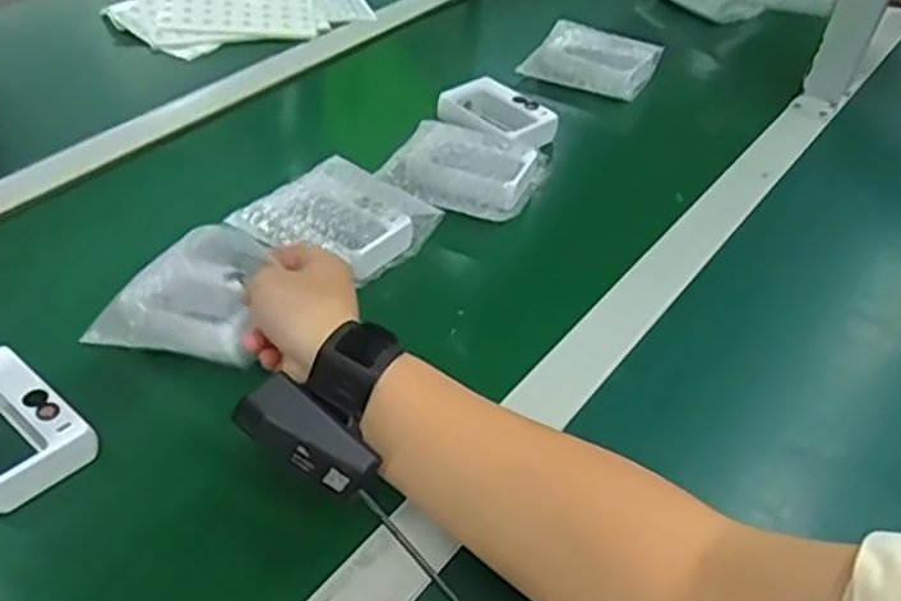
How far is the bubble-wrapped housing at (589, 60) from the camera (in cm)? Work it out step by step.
Edges: (536, 47), (651, 78)
Physical size ≈ 12.2 cm
Size in pixels = √((651 − 536)² + (78 − 47)²) = 119 px
Focal length ≈ 780 px
Depth = focal length × physical size ÷ size in pixels = 780 × 12.2 ÷ 119 = 80.0 cm
